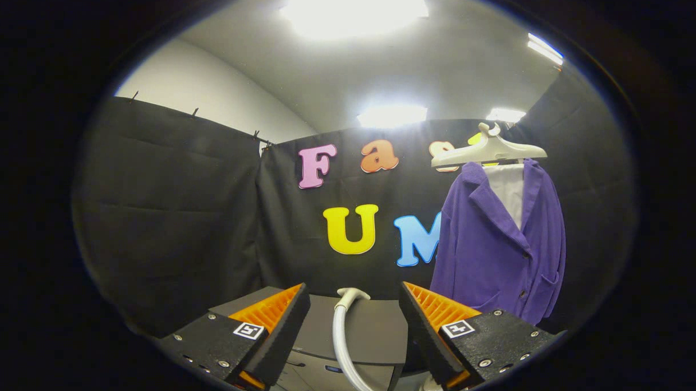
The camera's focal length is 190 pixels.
In this image, the depth of the grey cabinet at (371, 330) is roughly 12.5 inches.
In this image, the depth of the spot at pixel (263, 253) is roughly 41.4 inches.
In this image, the depth of the spot at pixel (382, 180) is roughly 42.3 inches.
In this image, the depth of the spot at pixel (455, 102) is roughly 89.3 inches.
